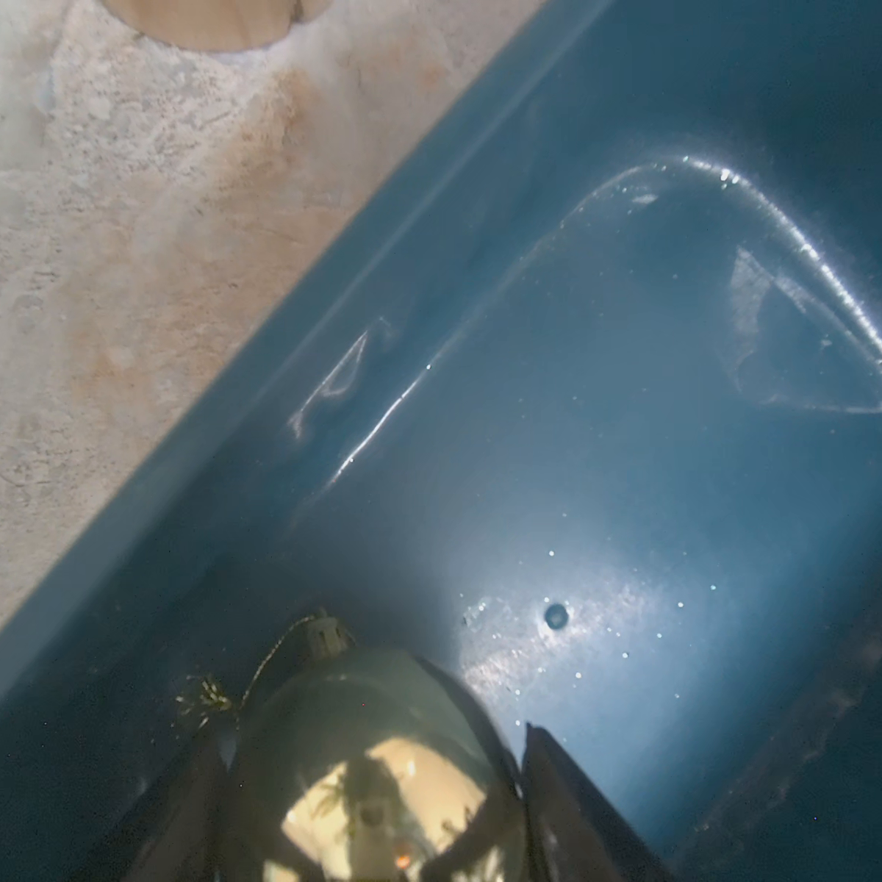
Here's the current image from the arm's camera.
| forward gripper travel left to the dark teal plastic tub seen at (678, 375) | 5.6 cm |
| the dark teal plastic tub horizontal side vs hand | Right |
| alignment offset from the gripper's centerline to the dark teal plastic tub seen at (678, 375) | 7.7 cm to the right; 5.1 cm up |
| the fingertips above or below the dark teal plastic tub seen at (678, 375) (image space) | Below |
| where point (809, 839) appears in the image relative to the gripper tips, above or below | Below |
